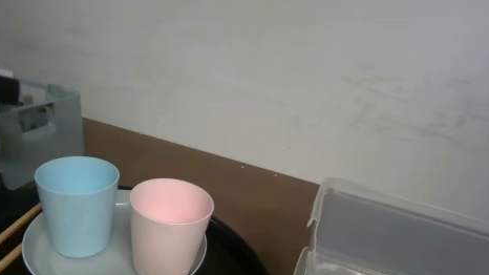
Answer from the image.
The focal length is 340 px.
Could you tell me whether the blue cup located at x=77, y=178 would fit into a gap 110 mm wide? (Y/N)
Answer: Y
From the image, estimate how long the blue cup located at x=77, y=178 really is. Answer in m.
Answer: Approximately 0.103 m.
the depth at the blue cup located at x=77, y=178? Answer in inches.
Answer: Estimated at 13.9 in.
